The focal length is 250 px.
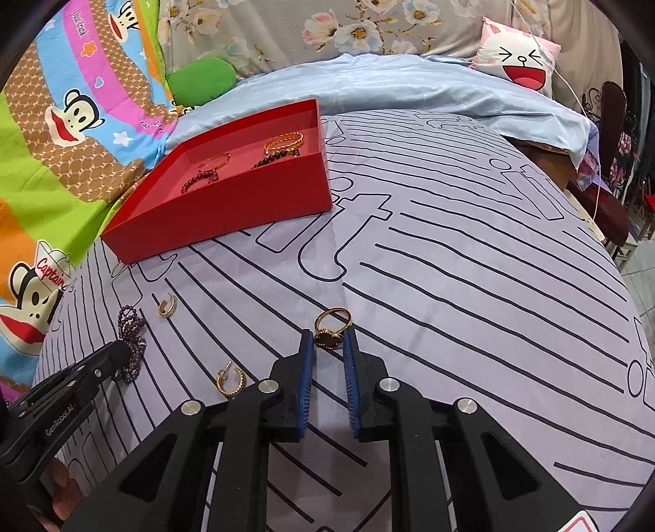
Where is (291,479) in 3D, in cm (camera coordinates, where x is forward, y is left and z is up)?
(8.7, 1.7, -9.3)

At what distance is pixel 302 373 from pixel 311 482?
5.7cm

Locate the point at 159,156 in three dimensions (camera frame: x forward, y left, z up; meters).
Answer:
(0.466, 0.414, 0.291)

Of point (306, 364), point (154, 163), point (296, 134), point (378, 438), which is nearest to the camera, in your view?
point (378, 438)

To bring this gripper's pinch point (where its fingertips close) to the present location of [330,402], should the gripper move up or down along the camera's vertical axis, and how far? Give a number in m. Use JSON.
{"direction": "down", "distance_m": 0.023}

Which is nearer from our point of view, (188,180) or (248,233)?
(248,233)

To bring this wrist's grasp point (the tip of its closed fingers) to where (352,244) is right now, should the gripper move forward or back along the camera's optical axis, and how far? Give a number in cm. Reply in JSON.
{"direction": "forward", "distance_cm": 4.0}

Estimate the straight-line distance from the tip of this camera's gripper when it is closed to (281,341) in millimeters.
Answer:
28

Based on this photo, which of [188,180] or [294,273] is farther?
[188,180]

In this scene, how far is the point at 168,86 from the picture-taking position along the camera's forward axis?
0.705 metres

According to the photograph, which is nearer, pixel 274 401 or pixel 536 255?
pixel 274 401

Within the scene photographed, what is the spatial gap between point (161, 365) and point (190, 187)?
260 millimetres

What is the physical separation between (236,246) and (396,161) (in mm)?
174

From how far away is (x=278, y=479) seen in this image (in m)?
0.087

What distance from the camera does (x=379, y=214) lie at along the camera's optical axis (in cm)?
18.4

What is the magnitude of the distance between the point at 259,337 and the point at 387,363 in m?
0.072

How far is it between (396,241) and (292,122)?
11.37 inches

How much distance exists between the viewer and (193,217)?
18.3cm

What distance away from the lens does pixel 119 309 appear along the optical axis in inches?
6.99

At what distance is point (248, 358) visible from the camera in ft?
0.432

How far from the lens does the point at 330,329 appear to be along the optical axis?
0.437 feet

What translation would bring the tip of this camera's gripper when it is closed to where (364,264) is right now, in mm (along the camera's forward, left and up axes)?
(27, -21, 43)

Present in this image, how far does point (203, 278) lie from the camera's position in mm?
178

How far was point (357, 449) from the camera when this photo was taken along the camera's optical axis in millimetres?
93

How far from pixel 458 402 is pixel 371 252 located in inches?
4.40

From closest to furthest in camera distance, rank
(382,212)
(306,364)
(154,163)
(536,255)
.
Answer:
(306,364) < (536,255) < (382,212) < (154,163)

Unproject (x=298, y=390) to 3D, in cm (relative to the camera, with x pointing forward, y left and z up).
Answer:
(7.9, 1.0, -3.9)
